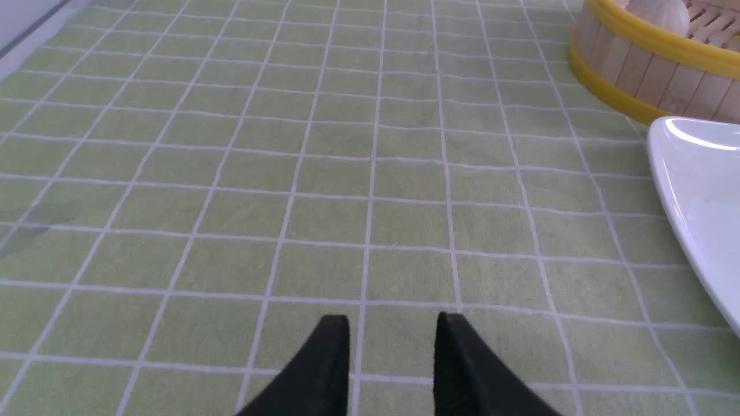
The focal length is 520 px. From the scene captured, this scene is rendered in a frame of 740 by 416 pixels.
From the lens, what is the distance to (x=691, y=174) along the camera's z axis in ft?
1.123

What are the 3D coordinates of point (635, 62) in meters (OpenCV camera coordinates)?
(0.193, -0.112, 0.386)

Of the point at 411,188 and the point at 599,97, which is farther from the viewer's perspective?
the point at 599,97

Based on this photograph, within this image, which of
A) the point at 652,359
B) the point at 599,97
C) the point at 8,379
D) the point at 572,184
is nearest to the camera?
the point at 8,379

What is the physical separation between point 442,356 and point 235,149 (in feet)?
0.906

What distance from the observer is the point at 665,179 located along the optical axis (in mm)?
312

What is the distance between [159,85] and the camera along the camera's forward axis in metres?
0.403

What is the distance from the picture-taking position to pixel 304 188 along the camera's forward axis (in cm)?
32.4

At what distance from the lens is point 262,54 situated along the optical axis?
450 mm

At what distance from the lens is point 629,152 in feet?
1.211

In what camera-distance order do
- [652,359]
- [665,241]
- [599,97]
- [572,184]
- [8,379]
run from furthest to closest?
[599,97] > [572,184] > [665,241] > [652,359] > [8,379]

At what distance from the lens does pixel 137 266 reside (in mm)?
272

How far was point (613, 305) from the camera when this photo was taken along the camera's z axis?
26.9 cm

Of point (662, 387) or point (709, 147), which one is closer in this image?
point (662, 387)

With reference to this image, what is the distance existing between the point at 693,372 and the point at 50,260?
0.320 m

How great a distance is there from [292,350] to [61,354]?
0.333 feet

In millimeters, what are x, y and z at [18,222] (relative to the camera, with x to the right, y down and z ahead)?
(-196, 4, 290)

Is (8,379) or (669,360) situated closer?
(8,379)

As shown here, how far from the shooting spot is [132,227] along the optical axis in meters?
0.292

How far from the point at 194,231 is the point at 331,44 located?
24.9cm

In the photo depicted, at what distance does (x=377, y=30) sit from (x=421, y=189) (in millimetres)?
230

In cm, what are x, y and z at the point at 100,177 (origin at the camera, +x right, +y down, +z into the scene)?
(-16.6, -2.3, 32.1)

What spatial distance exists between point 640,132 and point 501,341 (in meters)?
0.230
